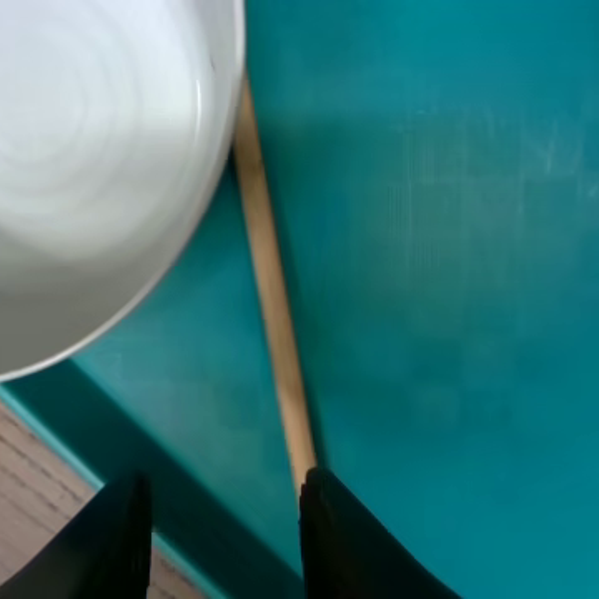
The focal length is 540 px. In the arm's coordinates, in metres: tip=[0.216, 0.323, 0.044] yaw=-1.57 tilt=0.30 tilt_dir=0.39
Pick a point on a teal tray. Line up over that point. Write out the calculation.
Teal tray: at (511, 140)
Where the gripper would land: (245, 402)
Gap right in the image ≈ 0.061 m
Gap up in the image ≈ 0.066 m
Image right, in the arm's axes = (cos(yaw), sin(yaw)) = (cos(-1.57), sin(-1.57)) = (0.001, -1.000)
Image up, in the arm's axes = (-sin(yaw), cos(yaw)) = (1.000, 0.001)
Move = gap right * image right + gap up * image up = 0.061 * (0.001, -1.000) + 0.066 * (1.000, 0.001) = (0.066, -0.061) m
Target = tip + move = (0.216, 0.323) + (0.066, -0.061) = (0.282, 0.262) m
Length of the move = sqrt(0.066^2 + (-0.061)^2) = 0.090 m
Lined up before moving (within 0.02 m)? 0.090 >= 0.02, so no
